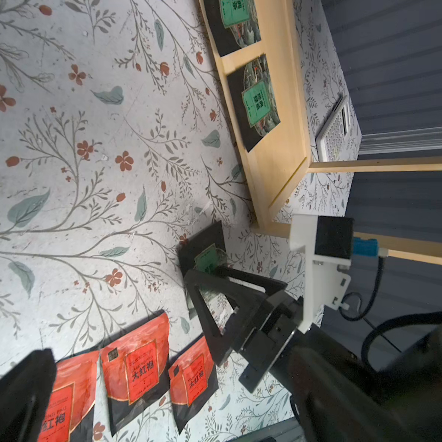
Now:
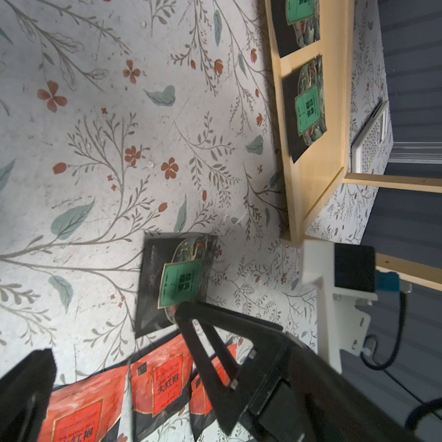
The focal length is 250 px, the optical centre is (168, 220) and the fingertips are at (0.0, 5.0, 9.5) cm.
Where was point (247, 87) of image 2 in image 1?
[197, 86]
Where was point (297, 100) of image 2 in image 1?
[244, 94]
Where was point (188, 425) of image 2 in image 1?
[170, 416]
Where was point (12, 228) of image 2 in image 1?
out of view
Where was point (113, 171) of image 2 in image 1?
[66, 164]
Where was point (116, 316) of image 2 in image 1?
[81, 301]
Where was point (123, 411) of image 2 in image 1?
[97, 398]
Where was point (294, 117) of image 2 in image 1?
[243, 110]
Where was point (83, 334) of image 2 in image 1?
[48, 318]
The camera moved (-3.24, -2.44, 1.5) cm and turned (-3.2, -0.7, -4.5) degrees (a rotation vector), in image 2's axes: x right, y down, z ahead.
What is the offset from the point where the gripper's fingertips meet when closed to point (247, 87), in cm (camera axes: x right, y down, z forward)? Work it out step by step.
In image 1: (197, 86)
Lens distortion: small
With the camera's turn undone = (197, 86) rotated by (3.2, 0.7, 4.5) degrees = (212, 70)
Disparity in x = 212 - 247 = -35 px
Pixels from centre = 212 - 168 = 44 px
Depth = (focal length × move right - pixels from centre × move ahead) / disparity = (250 × (-3.24) - 44 × 1.5) / (-35) = (-810 - 66) / (-35) = -876 / (-35) = 25.0 cm
Right of the camera ≈ 7.9 cm
Down from the camera ≈ -12.4 cm
From the fingertips = (right, down, depth) - fingertips = (7.9, -12.4, 25.0) - (0.0, 5.0, 9.5) = (7.9, -17.4, 15.5) cm
Would the fingertips close on that exact spot? no
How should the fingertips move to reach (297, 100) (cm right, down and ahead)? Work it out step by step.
In image 1: (244, 94)
Lens distortion: small
With the camera's turn undone = (244, 94) rotated by (3.2, 0.7, 4.5) degrees = (260, 82)
Disparity in x = 260 - 297 = -37 px
Pixels from centre = 260 - 168 = 92 px
Depth = (focal length × move right - pixels from centre × move ahead) / disparity = (250 × (-3.24) - 92 × 1.5) / (-37) = (-810 - 138) / (-37) = -948 / (-37) = 25.6 cm
Right of the camera ≈ 13.2 cm
Down from the camera ≈ -11.5 cm
From the fingertips = (right, down, depth) - fingertips = (13.2, -11.5, 25.6) - (0.0, 5.0, 9.5) = (13.2, -16.5, 16.1) cm
Would the fingertips close on that exact spot? no
